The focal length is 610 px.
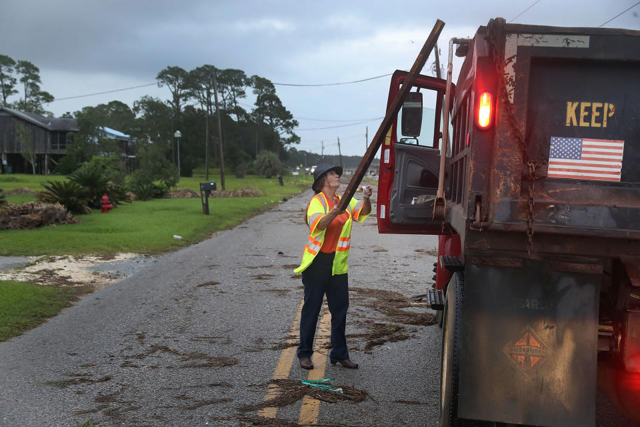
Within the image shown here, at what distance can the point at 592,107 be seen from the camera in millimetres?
3381

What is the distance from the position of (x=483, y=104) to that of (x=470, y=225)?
0.67 meters

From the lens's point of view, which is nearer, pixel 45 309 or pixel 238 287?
pixel 45 309

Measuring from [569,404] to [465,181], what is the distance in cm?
134

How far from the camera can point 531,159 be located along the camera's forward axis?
132 inches

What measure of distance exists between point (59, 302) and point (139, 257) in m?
4.28

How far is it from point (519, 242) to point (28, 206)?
51.7 feet

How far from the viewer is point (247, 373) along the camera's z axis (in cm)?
518

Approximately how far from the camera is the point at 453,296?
11.9 ft

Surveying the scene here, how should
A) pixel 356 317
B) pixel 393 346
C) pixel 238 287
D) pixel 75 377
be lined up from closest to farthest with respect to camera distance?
pixel 75 377
pixel 393 346
pixel 356 317
pixel 238 287

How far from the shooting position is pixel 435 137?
6.64 metres

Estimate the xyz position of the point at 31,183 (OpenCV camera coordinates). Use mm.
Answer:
(-18396, -1931, 39094)

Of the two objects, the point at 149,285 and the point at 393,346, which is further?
the point at 149,285

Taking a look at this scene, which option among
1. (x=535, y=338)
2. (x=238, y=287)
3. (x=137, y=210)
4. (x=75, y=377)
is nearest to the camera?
(x=535, y=338)

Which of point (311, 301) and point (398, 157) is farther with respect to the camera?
point (398, 157)

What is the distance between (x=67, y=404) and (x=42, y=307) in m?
3.61

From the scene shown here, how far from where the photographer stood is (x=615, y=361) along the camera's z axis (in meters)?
3.59

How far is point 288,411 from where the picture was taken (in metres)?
4.34

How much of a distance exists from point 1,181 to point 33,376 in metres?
39.6

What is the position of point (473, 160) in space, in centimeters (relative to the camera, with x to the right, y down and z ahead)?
(84, -29, 334)

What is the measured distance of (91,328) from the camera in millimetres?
6742

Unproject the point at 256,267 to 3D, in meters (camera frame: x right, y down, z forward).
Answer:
(-1.13, 0.96, 10.86)

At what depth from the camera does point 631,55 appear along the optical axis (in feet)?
10.7
